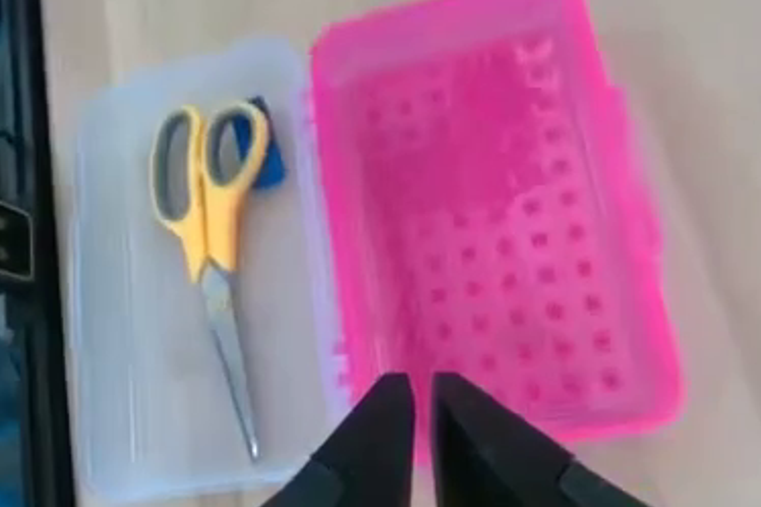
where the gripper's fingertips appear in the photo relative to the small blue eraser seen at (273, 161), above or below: below
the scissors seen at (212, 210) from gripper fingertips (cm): 25.7
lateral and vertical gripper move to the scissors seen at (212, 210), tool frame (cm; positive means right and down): -8.7, 2.7
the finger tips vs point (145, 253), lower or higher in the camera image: lower
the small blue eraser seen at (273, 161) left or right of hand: left
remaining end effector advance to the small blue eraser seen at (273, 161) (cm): 25.4
